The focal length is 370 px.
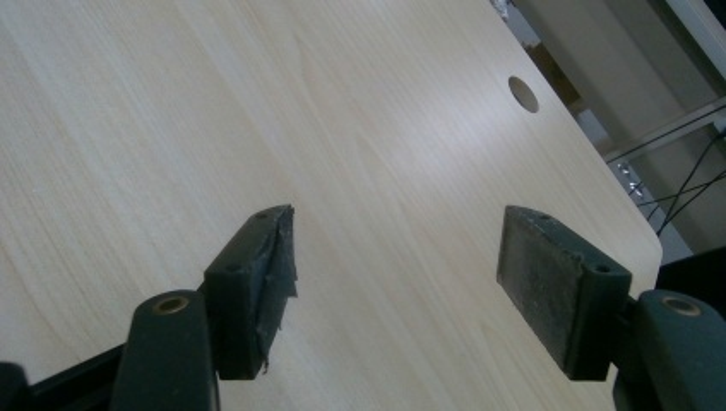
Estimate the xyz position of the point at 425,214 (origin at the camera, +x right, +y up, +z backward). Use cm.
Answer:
(4.4, -0.7, -26.2)

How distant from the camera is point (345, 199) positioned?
228mm

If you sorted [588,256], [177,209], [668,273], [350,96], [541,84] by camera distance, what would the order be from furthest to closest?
1. [668,273]
2. [541,84]
3. [350,96]
4. [177,209]
5. [588,256]

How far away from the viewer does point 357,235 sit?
22.3cm

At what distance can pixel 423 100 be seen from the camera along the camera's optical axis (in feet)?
1.034

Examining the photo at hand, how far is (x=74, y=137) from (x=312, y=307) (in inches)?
5.21

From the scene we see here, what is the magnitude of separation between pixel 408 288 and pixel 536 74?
0.381m

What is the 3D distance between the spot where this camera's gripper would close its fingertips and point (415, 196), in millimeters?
154

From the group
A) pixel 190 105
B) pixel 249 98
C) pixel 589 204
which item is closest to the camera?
pixel 190 105

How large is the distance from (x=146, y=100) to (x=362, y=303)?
0.154m

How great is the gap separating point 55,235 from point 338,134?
15.7 centimetres

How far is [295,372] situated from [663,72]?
0.988 m

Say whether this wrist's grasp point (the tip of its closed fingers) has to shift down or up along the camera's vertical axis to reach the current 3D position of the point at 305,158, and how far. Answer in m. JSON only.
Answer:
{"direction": "up", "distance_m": 0.035}

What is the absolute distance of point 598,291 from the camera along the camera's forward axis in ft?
0.221

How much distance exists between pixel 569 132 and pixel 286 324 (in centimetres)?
42.7

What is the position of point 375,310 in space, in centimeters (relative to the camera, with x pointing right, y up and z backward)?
(0.8, -6.0, -21.0)

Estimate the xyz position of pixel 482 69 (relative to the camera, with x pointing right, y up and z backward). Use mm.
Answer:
(128, 145, -396)

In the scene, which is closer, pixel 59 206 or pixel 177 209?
pixel 59 206

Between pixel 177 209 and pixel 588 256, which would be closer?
pixel 588 256

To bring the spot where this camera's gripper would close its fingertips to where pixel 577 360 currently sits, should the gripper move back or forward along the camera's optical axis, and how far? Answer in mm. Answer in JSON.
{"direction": "back", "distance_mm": 40}

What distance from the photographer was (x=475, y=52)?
40.2cm

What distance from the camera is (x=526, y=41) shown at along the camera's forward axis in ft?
3.871

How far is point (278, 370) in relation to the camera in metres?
0.170

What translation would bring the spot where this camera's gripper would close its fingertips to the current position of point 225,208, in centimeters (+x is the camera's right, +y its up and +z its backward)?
(-7.7, 0.5, -7.3)

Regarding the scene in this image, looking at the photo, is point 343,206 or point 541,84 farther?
point 541,84

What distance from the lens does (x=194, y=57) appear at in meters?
0.209

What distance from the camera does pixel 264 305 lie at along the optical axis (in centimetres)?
7.6
